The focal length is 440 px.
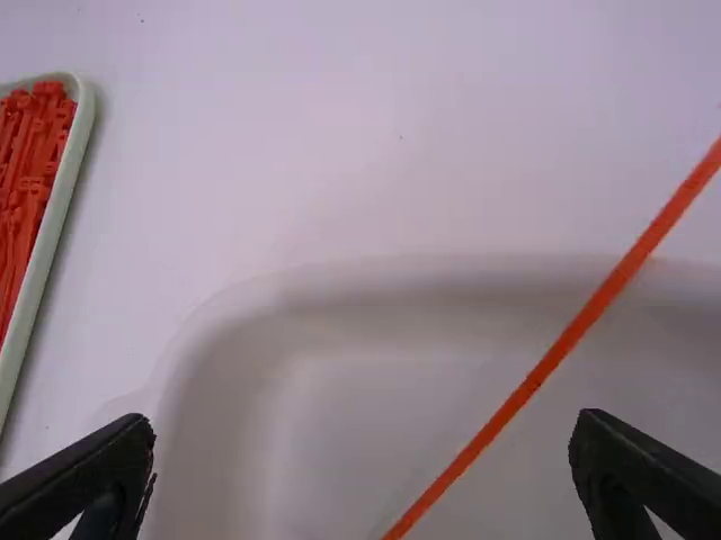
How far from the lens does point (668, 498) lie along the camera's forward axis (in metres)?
0.066

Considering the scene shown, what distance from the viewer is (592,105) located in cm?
16.3

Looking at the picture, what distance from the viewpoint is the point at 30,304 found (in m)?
0.222

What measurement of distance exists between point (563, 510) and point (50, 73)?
1.141 feet

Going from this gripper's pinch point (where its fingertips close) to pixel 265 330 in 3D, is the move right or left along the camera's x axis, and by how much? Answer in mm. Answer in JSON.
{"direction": "left", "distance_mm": 34}

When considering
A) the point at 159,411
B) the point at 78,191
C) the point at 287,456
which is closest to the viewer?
the point at 159,411

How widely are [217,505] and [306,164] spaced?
0.141 meters

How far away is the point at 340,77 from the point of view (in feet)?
0.682

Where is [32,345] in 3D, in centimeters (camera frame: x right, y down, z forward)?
(-17.0, 3.6, 22.5)

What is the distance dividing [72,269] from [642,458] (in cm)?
25.8

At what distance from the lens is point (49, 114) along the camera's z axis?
0.265 metres

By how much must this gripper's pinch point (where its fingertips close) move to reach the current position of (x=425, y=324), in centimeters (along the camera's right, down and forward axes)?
(2.1, -1.8, 5.5)

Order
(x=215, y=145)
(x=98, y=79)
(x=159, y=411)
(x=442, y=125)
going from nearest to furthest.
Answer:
(x=159, y=411) < (x=442, y=125) < (x=215, y=145) < (x=98, y=79)

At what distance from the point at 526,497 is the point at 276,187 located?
156 mm

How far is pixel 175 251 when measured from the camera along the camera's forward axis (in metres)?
0.211

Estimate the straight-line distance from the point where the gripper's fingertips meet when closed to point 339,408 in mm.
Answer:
66

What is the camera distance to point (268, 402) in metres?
0.166

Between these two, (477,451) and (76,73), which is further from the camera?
(76,73)

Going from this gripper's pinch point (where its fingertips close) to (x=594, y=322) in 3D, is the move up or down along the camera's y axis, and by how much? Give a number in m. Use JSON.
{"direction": "up", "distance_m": 0.021}

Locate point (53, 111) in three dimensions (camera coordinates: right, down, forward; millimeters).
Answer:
(-186, -99, 264)

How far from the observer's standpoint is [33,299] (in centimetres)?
22.4

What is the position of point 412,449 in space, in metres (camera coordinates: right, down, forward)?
(0.017, 0.058, 0.147)

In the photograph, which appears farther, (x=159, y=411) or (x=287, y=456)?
(x=287, y=456)

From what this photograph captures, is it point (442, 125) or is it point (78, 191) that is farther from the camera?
point (78, 191)

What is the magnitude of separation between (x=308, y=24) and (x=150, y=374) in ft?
0.618

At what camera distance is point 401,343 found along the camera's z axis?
15.6 cm

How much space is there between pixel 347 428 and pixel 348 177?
0.102 metres
